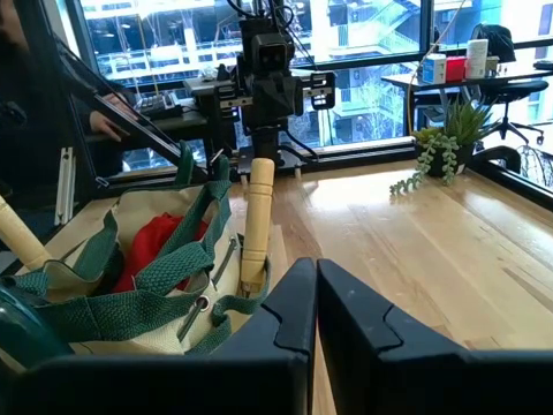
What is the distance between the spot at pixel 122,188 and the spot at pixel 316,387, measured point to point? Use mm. approx. 599 mm
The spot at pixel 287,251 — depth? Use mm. approx. 472 mm
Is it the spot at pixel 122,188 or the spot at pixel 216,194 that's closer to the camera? the spot at pixel 216,194
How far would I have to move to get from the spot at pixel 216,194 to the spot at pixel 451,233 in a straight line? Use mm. approx. 339 mm
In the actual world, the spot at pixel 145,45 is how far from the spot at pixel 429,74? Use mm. approx. 2492 mm
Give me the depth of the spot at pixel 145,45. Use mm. approx. 3406 mm
